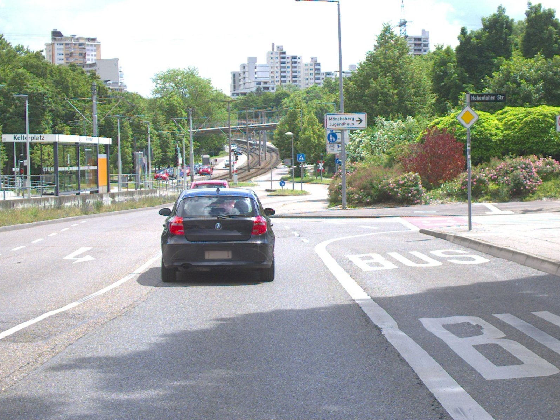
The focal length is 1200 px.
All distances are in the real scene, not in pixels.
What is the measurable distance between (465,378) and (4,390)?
3.49 m

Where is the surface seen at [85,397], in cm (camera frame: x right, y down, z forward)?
(-138, 132, 855)

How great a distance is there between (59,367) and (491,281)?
27.7 feet

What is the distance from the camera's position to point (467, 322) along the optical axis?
12653 millimetres

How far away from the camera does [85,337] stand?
11738 mm

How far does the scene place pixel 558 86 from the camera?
66868 millimetres

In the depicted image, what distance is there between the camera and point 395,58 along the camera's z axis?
72329 mm

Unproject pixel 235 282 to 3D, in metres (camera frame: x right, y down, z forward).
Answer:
(-0.67, 1.08, 17.87)

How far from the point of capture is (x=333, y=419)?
7791 mm

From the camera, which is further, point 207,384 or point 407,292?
point 407,292

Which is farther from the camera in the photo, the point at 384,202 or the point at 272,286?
the point at 384,202

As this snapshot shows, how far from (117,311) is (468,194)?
33263mm

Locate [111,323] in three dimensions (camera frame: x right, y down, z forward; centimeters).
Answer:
(-181, 122, 1291)

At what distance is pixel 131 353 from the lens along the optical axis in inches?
420

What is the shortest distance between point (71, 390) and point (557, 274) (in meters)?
10.0

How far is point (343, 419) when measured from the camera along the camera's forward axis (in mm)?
7790

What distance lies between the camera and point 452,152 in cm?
4796

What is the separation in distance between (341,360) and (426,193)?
3539cm

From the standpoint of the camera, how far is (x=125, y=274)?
1932 centimetres

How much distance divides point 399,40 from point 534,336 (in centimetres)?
6306

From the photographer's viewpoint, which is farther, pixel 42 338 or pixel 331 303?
pixel 331 303

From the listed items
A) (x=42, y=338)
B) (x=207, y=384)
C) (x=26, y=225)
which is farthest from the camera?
(x=26, y=225)

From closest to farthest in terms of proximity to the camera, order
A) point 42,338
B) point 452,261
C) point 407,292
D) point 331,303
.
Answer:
point 42,338 → point 331,303 → point 407,292 → point 452,261
